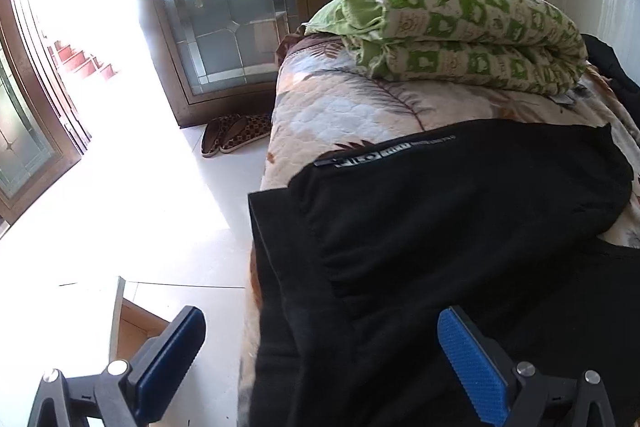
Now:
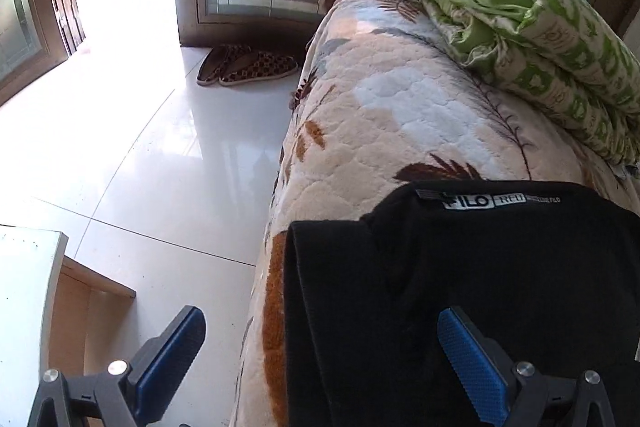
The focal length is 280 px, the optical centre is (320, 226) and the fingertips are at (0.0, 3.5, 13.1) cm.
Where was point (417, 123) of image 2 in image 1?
[327, 129]
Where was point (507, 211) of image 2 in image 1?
[398, 158]
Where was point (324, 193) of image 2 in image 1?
[274, 185]
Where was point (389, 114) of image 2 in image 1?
[310, 131]
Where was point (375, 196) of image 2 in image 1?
[293, 175]
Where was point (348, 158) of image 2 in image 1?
[286, 163]
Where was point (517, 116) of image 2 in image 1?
[418, 94]
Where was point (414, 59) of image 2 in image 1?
[330, 88]
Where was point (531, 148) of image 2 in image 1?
[427, 111]
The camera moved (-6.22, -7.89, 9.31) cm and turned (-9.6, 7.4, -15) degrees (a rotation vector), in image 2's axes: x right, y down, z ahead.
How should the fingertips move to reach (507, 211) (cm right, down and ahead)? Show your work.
Match in image 1: (398, 158)
Lens distortion: too large to triangulate
Depth by eye ≈ 14.1 cm
Right of the camera ≈ 11.3 cm
Down from the camera ≈ -0.9 cm
From the fingertips = (right, down, depth) - fingertips = (11.3, -0.9, 14.1) - (0.0, 3.5, 13.1) = (11.3, -4.4, 1.0) cm
If I closed now, would that point be between the fingertips? no
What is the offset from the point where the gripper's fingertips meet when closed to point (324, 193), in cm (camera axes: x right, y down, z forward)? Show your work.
Match in image 1: (274, 185)
Lens distortion: small
Without the rotation = (274, 185) rotated by (9.6, -7.4, 15) degrees = (253, 118)
Parallax in y = 118 - 193 = -75 px
Pixels from centre = 118 - 226 = -108 px
Depth = (focal length · move down - pixels from centre · move ahead) / parallax = (280 · (-7.89) - (-108) · 9.31) / (-75) = (-2209.2 - (-1005.48)) / (-75) = -1203.72 / (-75) = 16.0 cm
Right of the camera = (x - centre x) · depth / focal length = (324 - 320) · 16.0 / 280 = 0.2 cm
Down from the camera = (y - centre y) · depth / focal length = (193 - 226) · 16.0 / 280 = -1.9 cm
From the fingertips = (right, down, depth) - fingertips = (0.2, -1.9, 16.0) - (0.0, 3.5, 13.1) = (0.2, -5.4, 2.9) cm
If I closed now, would that point be between the fingertips? no
